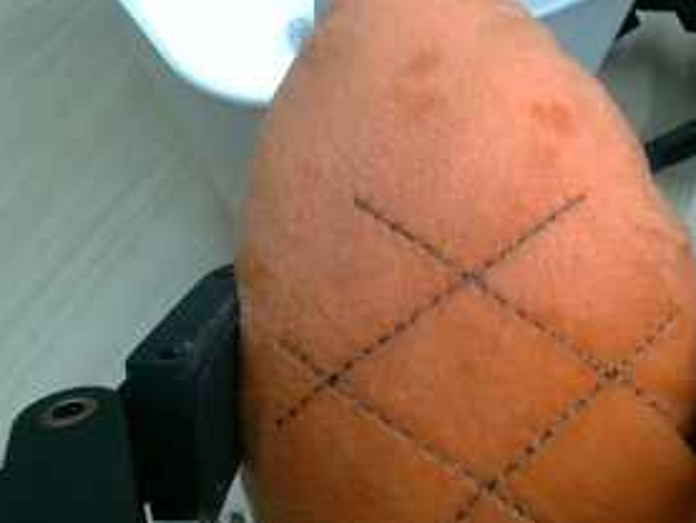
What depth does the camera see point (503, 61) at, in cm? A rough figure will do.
about 7 cm

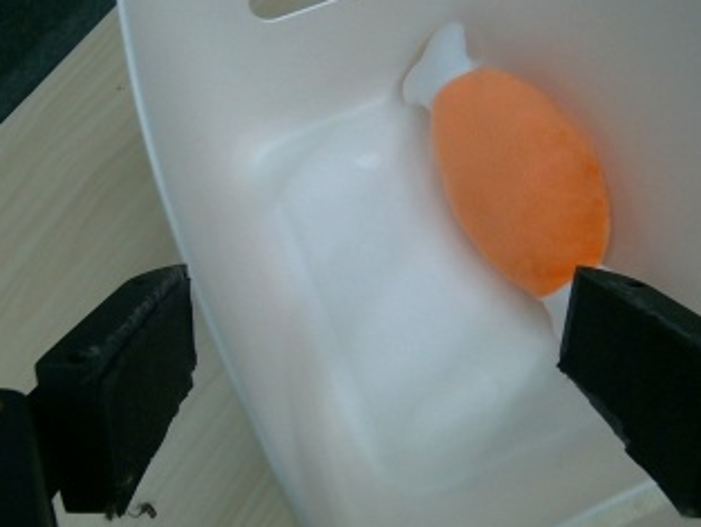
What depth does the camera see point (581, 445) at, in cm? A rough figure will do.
about 25 cm

